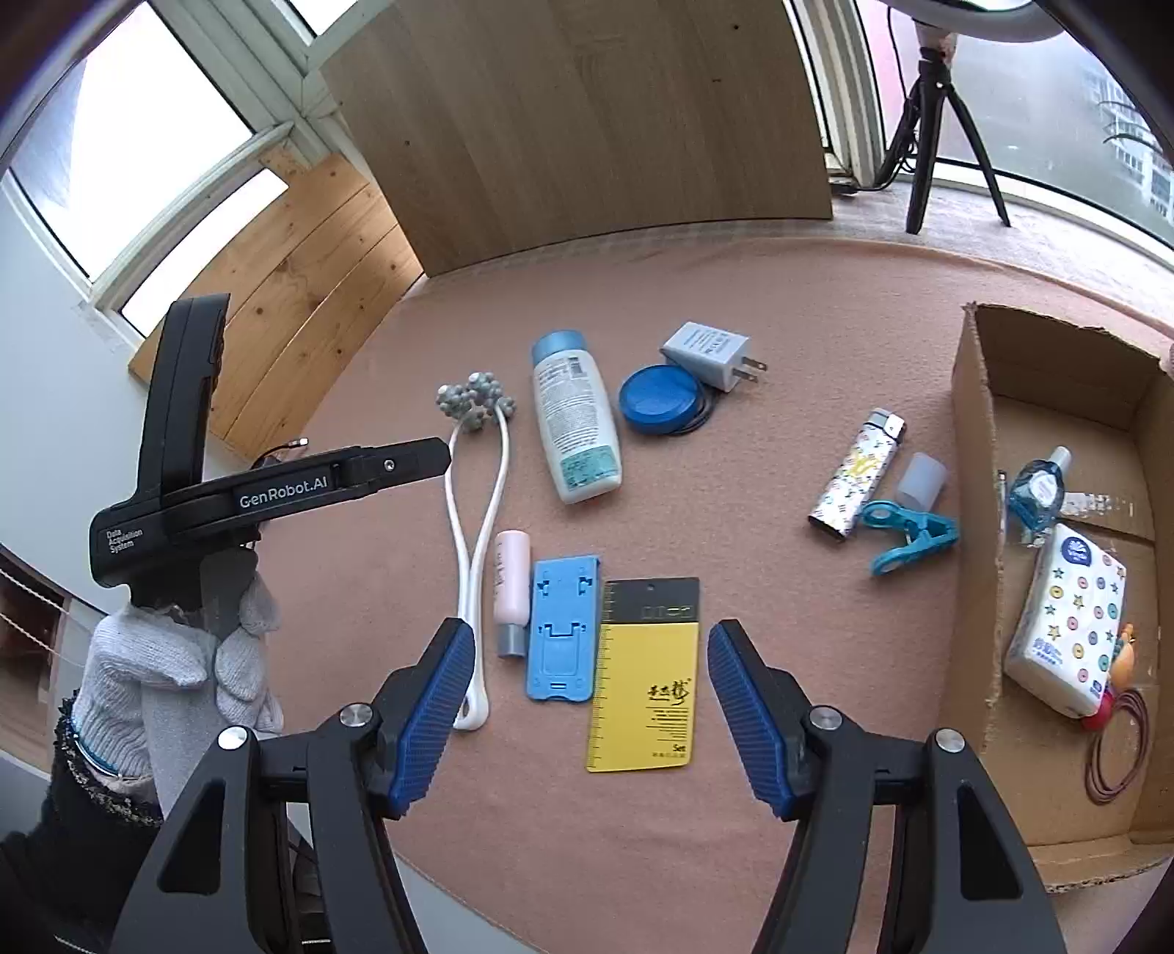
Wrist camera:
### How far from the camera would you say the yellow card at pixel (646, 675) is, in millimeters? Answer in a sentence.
The depth of the yellow card at pixel (646, 675) is 203 mm.

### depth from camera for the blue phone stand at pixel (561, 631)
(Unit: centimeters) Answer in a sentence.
The range from the camera to the blue phone stand at pixel (561, 631) is 22.8 cm.

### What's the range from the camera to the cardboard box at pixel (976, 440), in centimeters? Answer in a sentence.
Looking through the camera, the cardboard box at pixel (976, 440) is about 14.9 cm away.

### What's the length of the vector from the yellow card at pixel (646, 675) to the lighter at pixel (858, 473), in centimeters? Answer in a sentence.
The segment joining the yellow card at pixel (646, 675) and the lighter at pixel (858, 473) has a length of 14.5 cm.

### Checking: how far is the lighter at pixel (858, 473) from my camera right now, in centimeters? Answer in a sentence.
The z-distance from the camera to the lighter at pixel (858, 473) is 19.8 cm.

